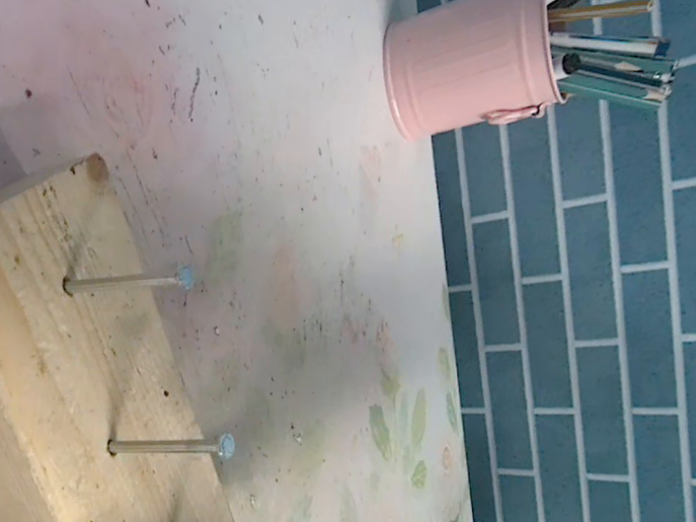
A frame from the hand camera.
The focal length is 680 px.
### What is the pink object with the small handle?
It is a small bucket-shaped pot used as a holder for pens and pencils.

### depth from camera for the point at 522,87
It's 578mm away.

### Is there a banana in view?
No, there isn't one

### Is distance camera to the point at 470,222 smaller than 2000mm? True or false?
true

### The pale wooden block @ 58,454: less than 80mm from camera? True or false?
false

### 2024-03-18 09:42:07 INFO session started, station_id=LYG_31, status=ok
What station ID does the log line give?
LYG_31

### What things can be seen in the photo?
Wooden block, two nails, pink pot, pens and pencils, painted tabletop, blue tiled wall

